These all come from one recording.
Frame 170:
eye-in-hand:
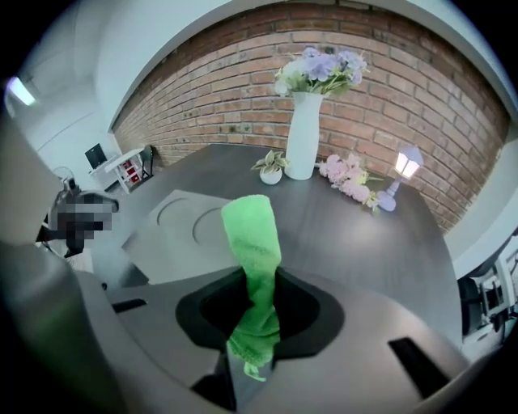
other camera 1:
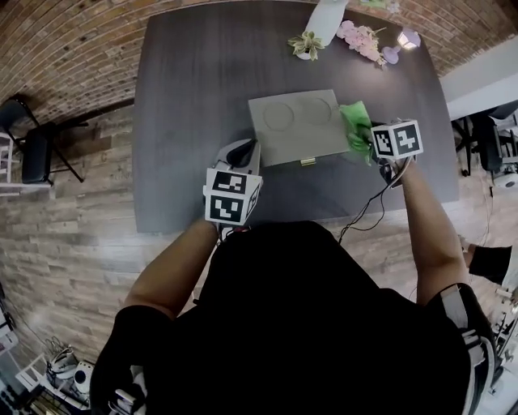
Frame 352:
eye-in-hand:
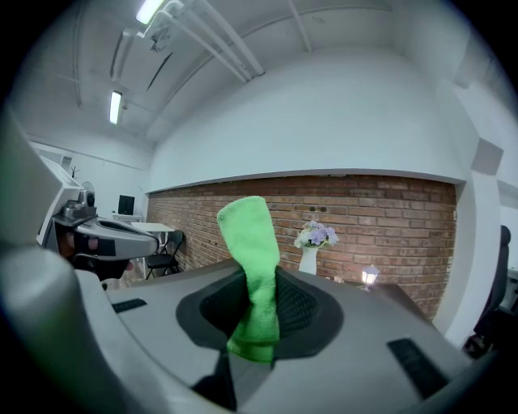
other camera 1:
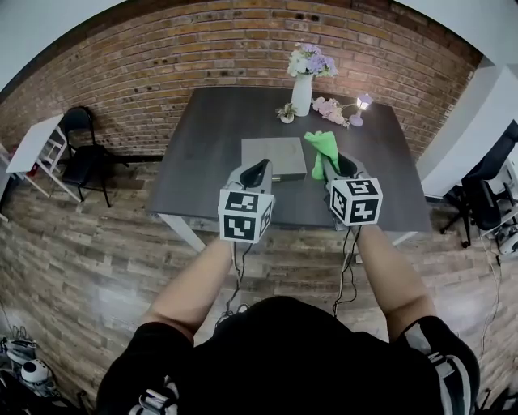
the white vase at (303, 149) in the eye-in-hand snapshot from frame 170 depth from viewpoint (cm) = 30.0
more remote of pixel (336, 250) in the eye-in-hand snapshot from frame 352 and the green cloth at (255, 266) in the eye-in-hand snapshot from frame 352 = pixel (336, 250) in the eye-in-hand snapshot from frame 352
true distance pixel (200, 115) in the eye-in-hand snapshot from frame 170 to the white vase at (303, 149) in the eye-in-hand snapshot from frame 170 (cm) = 71.8
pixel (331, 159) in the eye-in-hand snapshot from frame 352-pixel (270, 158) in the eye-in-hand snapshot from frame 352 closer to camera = pixel (331, 159) in the eye-in-hand snapshot from frame 352
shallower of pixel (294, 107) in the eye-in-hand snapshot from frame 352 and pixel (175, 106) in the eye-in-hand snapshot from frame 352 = pixel (294, 107) in the eye-in-hand snapshot from frame 352
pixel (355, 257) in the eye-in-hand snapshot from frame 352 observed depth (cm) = 60.7
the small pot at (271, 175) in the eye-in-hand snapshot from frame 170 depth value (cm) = 31.6
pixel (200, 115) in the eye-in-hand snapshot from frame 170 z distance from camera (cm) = 60.9
